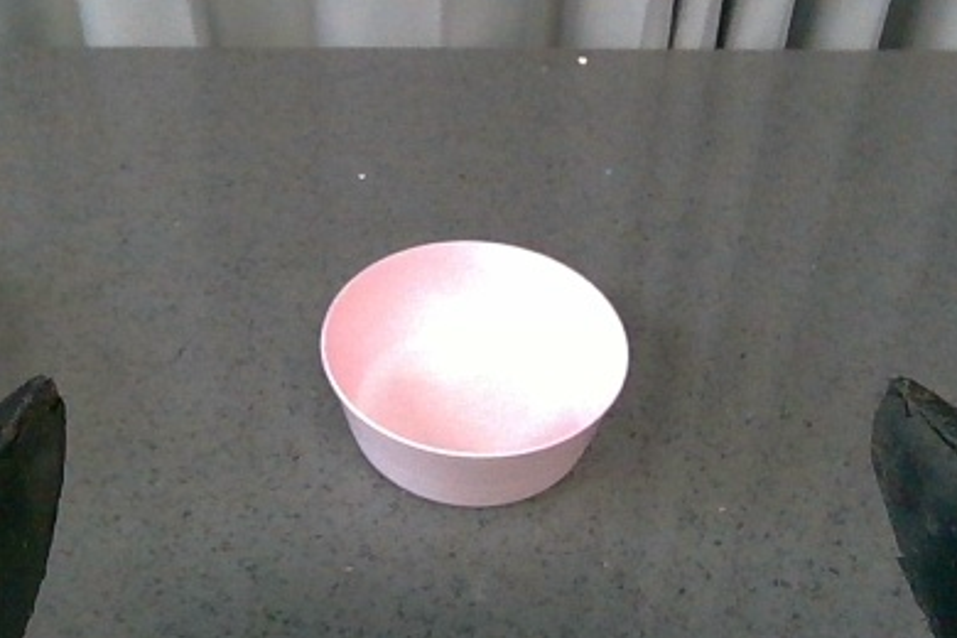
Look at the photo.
Query: Planning a pinch grasp on the bowl: how wide is it?
Result: Approximately 11.8cm.
Query: What's the distance from my viewpoint to the bowl?
Result: Approximately 44.1cm.
